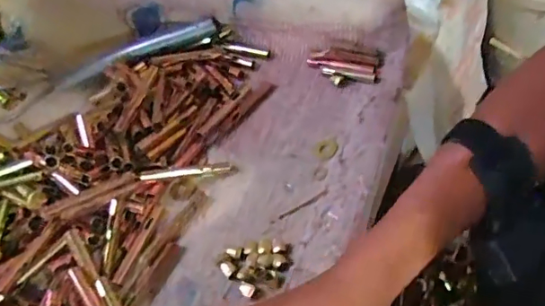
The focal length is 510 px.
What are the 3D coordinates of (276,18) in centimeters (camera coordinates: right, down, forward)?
(0.6, -16.0, 60.0)

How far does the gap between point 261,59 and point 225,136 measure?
127mm

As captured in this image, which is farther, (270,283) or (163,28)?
(163,28)

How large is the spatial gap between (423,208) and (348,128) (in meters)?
0.227

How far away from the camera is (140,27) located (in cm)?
67.9

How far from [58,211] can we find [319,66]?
12.29 inches

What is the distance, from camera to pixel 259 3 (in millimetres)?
592

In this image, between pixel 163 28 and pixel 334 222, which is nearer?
pixel 334 222

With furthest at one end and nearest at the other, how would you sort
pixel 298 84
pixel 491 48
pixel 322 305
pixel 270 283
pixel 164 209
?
pixel 491 48
pixel 298 84
pixel 164 209
pixel 270 283
pixel 322 305

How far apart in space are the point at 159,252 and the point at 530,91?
0.341m

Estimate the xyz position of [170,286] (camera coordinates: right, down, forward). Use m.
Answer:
(-0.086, 0.115, 0.447)

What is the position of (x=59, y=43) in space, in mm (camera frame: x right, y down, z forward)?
(-285, -149, 718)

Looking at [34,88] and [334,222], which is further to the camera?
[34,88]

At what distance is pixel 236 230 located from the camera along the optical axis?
0.473 metres

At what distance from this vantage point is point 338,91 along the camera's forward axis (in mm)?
561

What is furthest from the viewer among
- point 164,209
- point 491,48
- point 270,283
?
point 491,48

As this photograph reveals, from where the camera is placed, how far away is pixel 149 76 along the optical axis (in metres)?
0.594

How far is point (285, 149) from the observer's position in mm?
535

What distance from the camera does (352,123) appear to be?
52.3 cm

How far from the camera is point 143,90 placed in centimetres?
58.6

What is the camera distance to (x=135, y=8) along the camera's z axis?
65.9 cm

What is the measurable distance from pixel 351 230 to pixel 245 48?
0.297 m

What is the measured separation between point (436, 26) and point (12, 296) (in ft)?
1.929
